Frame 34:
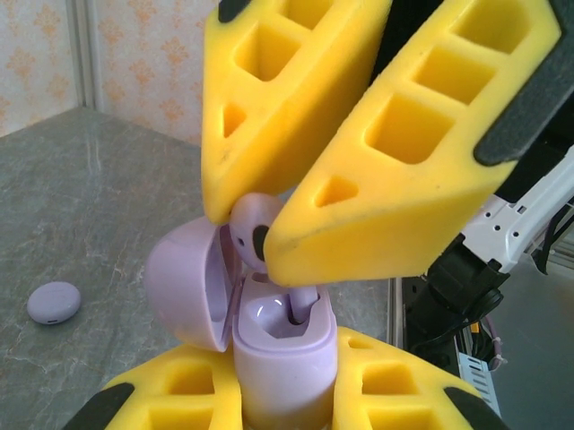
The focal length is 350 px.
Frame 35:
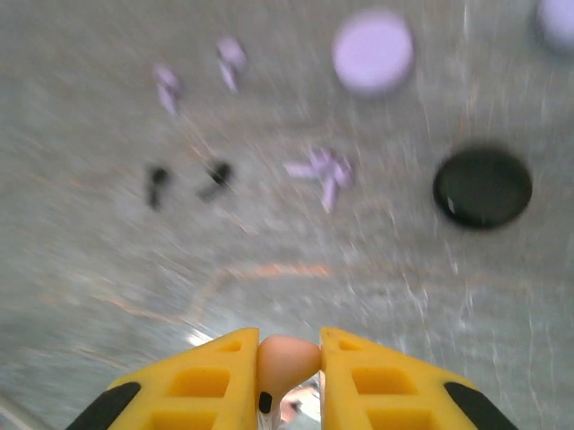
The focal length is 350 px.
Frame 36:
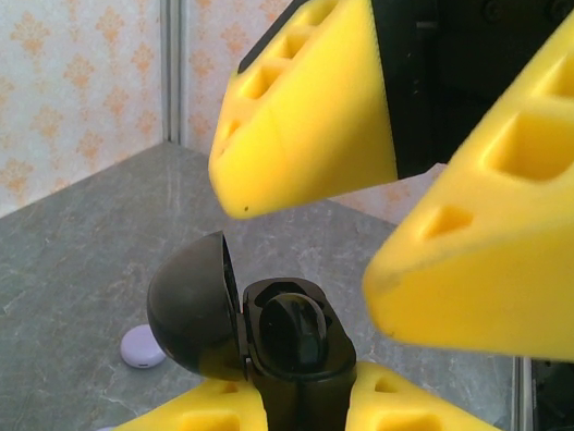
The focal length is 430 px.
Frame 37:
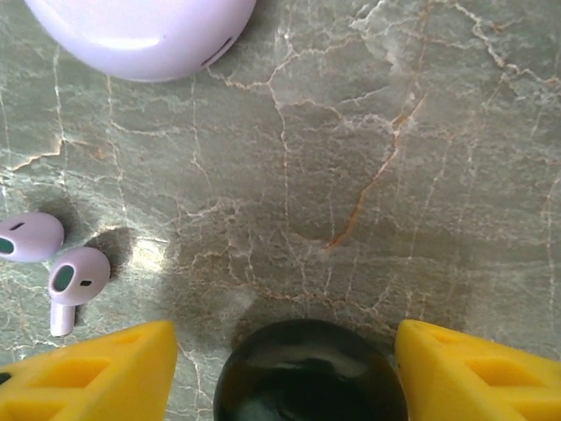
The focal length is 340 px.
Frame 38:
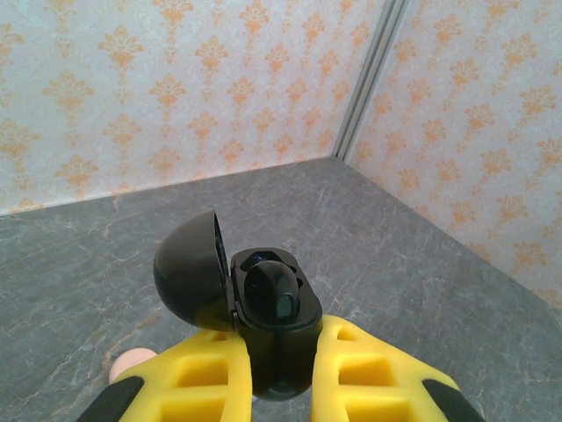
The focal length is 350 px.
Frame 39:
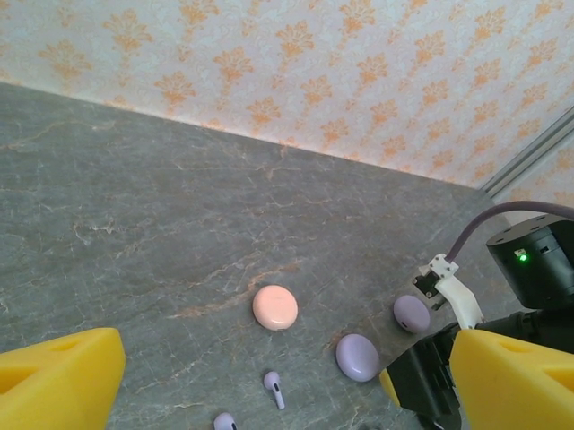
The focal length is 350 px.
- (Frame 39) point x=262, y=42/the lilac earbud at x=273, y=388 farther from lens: point x=262, y=42
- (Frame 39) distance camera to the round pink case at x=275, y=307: 0.37 m
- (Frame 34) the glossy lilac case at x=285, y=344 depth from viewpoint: 0.06 m
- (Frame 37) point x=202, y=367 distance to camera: 0.10 m
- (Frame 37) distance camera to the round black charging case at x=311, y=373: 0.08 m
